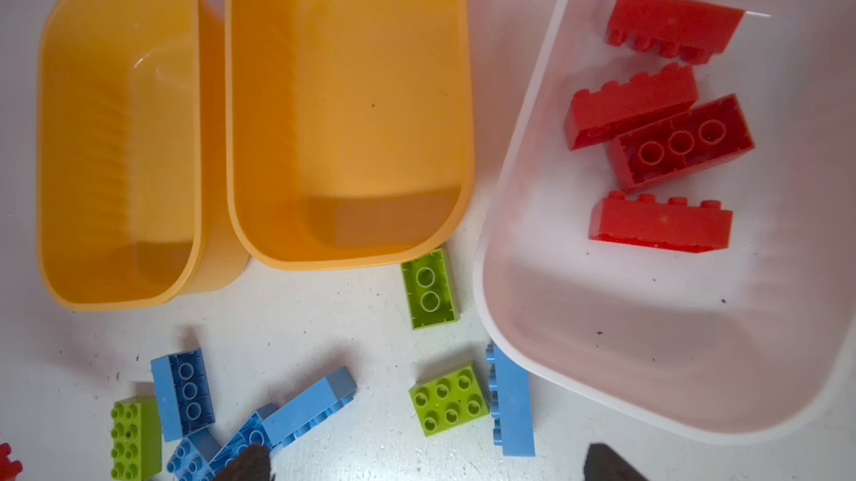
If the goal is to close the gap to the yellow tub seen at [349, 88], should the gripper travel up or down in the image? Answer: Up.
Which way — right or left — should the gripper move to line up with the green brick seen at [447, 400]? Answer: Right.
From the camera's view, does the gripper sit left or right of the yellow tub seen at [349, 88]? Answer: Right.
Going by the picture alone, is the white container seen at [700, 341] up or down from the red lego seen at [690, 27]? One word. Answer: Down.
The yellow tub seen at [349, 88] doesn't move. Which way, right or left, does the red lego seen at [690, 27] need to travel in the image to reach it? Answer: Left.
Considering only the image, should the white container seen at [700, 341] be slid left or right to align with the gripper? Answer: Left.
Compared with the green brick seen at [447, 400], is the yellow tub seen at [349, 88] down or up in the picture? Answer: Up.
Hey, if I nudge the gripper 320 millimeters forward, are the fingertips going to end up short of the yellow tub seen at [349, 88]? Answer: Nope.
